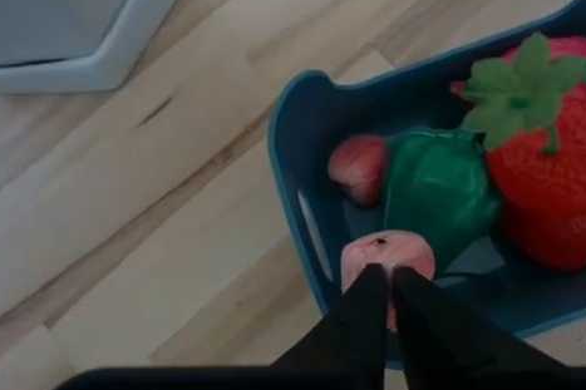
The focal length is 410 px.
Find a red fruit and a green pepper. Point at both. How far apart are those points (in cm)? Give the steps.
Red fruit: at (564, 183), depth ≈ 12.7 cm
Green pepper: at (441, 195), depth ≈ 14.3 cm
Difference in the image plane ≈ 3.5 cm
Depth difference = 14.3 − 12.7 = 1.6 cm
Straight-line distance = √(difference in the image plane² + depth difference²) = √(3.5² + 1.6²) = 3.8 cm
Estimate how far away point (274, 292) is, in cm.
18.4
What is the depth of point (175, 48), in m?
0.204
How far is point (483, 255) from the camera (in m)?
0.178
